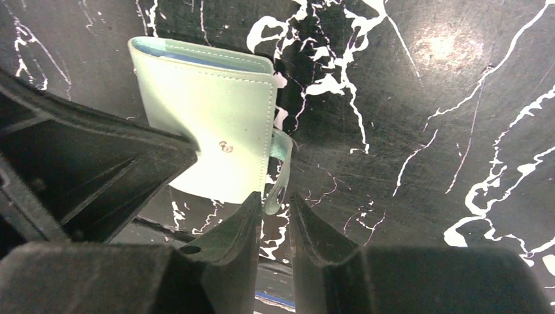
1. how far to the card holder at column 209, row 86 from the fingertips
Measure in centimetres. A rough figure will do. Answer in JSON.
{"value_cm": 7}
